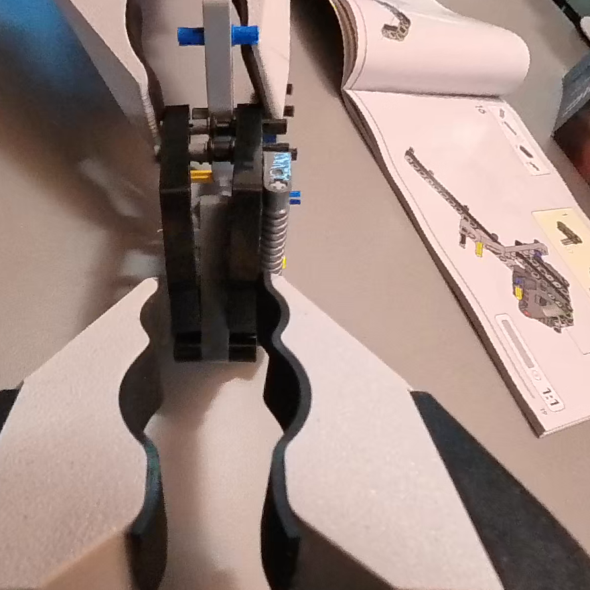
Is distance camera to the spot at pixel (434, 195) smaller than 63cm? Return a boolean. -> true
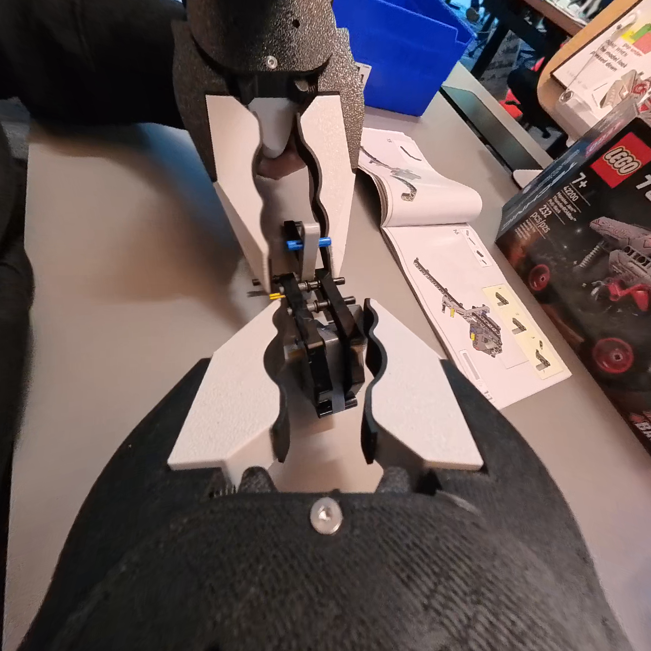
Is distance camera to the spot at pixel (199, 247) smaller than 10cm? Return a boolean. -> false
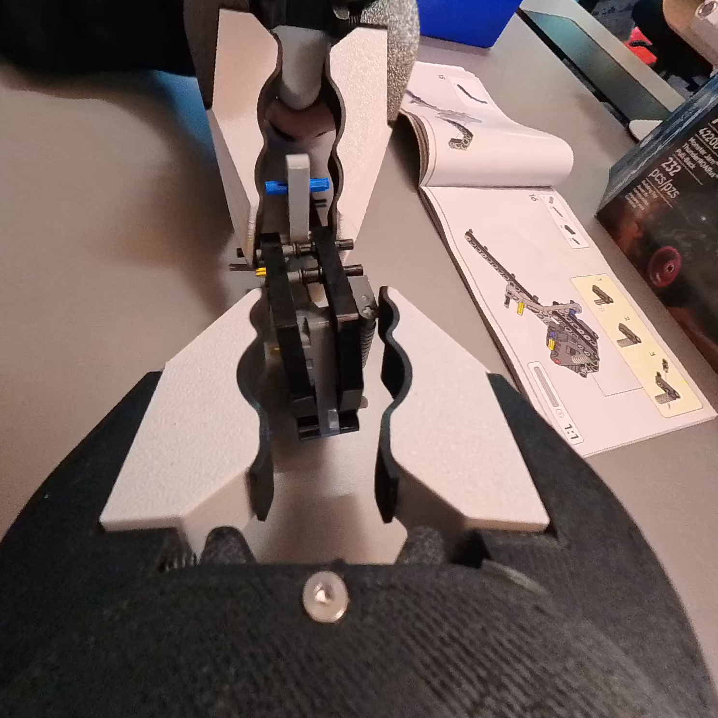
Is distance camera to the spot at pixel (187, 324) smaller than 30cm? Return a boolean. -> true
